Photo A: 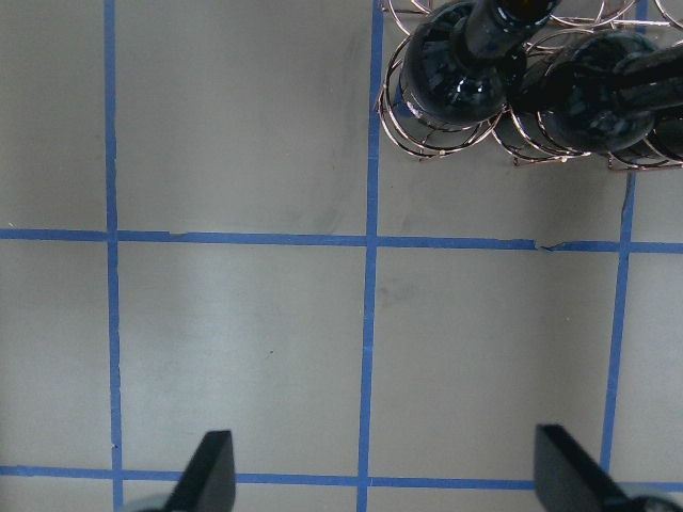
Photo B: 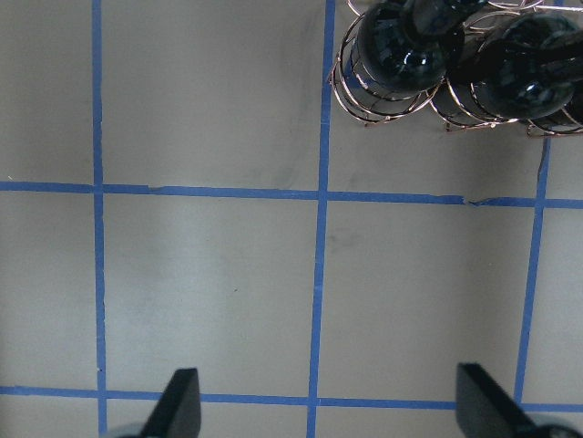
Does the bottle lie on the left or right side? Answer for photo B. Right
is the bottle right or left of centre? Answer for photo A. Right
